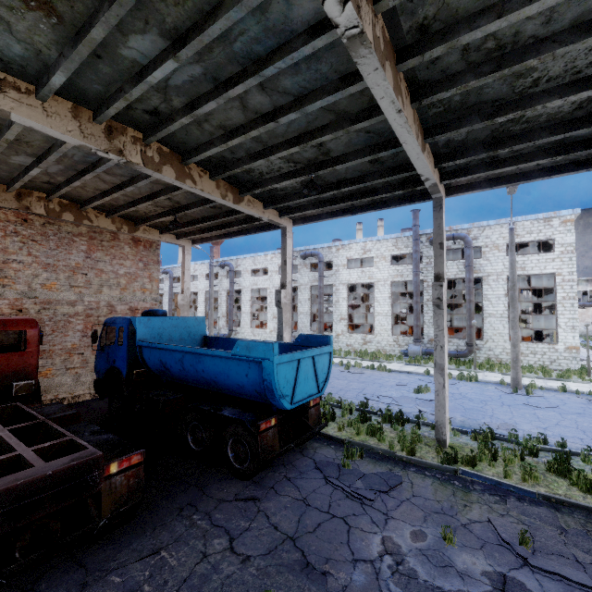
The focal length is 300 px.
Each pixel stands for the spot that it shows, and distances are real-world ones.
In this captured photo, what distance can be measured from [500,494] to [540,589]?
244 centimetres

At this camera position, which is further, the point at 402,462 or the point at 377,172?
the point at 377,172

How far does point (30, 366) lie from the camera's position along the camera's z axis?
856cm

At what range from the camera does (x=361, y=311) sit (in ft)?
160

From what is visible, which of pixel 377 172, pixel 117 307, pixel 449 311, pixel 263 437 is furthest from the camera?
pixel 449 311

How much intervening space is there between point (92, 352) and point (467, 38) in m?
16.1

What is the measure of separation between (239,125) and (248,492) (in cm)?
842

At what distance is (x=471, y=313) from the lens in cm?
2323

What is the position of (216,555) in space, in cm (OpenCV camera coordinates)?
(-129, 422, 481)

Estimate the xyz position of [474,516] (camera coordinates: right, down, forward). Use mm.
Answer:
(3496, 4309, 5781)

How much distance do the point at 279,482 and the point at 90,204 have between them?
480 inches

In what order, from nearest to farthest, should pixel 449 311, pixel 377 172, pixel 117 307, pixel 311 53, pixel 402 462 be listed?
pixel 311 53
pixel 402 462
pixel 377 172
pixel 117 307
pixel 449 311

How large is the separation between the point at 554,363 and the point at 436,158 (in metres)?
21.7

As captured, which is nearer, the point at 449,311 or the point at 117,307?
the point at 117,307

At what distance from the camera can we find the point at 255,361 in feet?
22.3

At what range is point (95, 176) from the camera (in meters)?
10.0

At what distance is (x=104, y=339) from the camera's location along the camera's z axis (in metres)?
13.7

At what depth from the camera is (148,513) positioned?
5.79 metres

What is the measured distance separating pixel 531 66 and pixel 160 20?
6.01 metres

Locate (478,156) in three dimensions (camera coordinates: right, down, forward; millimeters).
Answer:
(4578, -3489, 7418)

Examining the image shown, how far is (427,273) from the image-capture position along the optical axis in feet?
86.4

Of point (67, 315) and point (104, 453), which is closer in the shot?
point (104, 453)

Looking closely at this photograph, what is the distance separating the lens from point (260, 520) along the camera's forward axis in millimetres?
5633
